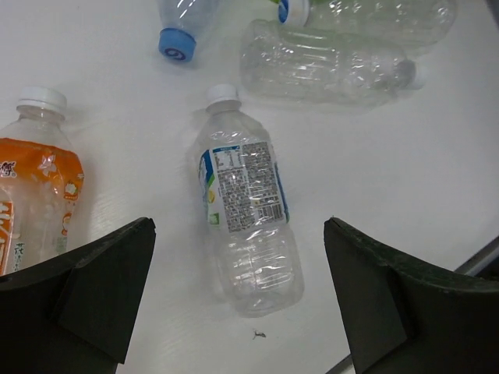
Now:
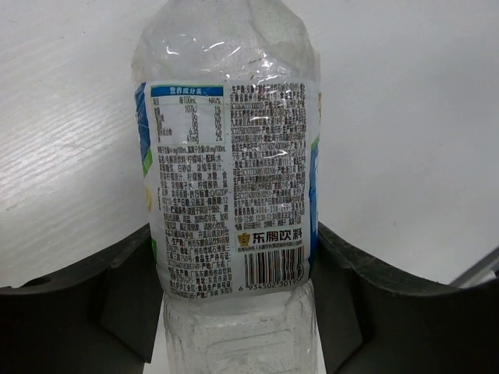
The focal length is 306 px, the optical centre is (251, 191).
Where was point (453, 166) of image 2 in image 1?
[384, 232]
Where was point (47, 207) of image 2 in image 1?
hidden
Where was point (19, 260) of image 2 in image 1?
hidden
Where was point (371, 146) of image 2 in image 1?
[325, 217]
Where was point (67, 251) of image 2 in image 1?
hidden
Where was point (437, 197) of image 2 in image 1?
hidden
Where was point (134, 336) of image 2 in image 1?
on the gripper
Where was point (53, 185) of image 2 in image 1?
hidden
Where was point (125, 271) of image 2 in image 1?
on the gripper
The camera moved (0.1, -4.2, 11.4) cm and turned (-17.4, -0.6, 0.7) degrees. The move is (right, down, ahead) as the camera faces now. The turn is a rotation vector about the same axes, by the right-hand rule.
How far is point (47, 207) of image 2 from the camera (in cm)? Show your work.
Same point in image 1: hidden, so can't triangulate
Depth ≈ 15.3 cm
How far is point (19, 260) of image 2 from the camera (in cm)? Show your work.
Same point in image 1: hidden, so can't triangulate
Depth ≈ 15.3 cm
